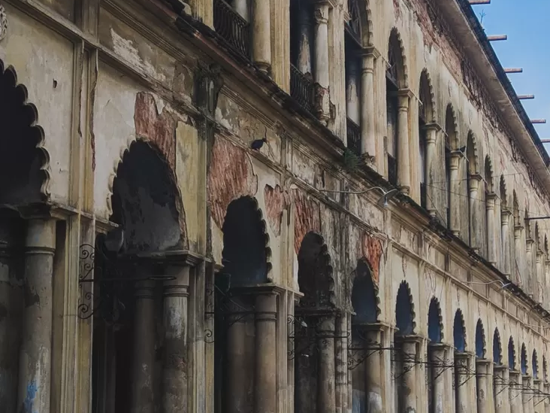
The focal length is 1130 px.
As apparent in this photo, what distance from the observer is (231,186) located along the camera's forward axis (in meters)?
11.7

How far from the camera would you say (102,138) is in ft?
30.2

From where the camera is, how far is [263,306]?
499 inches

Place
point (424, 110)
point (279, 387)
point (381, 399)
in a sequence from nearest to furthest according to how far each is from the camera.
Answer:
point (279, 387) < point (381, 399) < point (424, 110)

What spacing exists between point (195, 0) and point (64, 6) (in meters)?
2.52

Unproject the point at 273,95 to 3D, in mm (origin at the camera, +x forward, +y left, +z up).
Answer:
(12701, 13, 1246)

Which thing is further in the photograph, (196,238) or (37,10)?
(196,238)

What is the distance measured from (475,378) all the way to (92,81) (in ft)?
53.4

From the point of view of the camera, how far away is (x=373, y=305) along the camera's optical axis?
16.9 metres

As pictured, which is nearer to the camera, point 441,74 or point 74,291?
point 74,291

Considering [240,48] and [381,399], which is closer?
[240,48]

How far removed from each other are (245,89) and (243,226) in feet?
5.12

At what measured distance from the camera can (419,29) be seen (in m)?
21.0

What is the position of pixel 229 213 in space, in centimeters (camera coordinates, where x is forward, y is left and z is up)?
(1258, 51, -8)

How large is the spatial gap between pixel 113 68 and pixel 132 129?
1.84ft

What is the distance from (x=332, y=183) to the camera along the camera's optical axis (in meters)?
15.2

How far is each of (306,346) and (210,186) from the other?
4.24 m

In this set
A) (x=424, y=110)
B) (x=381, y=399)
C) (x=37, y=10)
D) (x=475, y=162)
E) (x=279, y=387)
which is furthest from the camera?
(x=475, y=162)

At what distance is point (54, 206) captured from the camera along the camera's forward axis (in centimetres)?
848

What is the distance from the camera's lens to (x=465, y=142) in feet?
80.0

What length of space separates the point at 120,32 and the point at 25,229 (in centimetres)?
208

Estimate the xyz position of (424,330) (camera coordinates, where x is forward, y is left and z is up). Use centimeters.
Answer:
(1923, -254, -211)

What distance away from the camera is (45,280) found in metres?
8.53
